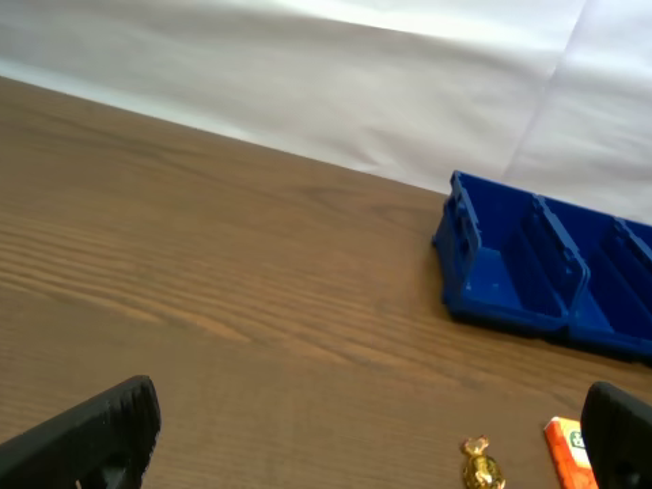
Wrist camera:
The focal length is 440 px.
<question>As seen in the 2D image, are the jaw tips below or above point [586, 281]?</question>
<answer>The jaw tips appear below point [586, 281] in the 2D image.</answer>
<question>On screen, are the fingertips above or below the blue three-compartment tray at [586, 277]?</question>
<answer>The fingertips appear below the blue three-compartment tray at [586, 277] in the picture.</answer>
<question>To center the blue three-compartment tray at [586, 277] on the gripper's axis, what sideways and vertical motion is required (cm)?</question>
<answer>Go 17cm right and 11cm down.</answer>
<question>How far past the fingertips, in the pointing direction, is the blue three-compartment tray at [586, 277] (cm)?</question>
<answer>The blue three-compartment tray is 25cm ahead.</answer>
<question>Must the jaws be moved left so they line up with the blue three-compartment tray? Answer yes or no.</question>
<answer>no</answer>
